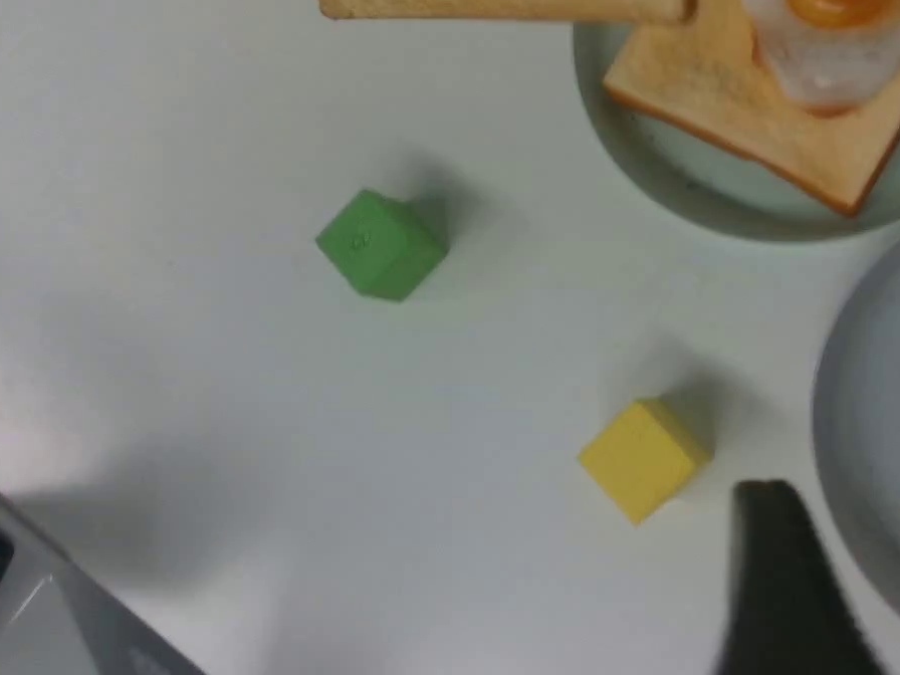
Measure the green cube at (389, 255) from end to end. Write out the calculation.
True span ≈ 4.7 cm
Endpoints: (342, 209), (418, 284)
Span in pixels = sqrt((418 - 342)^2 + (284 - 209)^2) = 107 px
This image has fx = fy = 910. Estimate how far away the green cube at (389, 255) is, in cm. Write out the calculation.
Distance from the camera = focal length * true span / span in pixels = 910 * 4.7 / 107 = 40.0 cm
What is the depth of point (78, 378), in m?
0.478
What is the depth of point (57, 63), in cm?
49.9
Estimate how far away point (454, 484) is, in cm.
40.5
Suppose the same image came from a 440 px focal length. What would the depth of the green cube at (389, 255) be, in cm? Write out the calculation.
Distance from the camera = focal length * true span / span in pixels = 440 * 4.7 / 107 = 19.3 cm
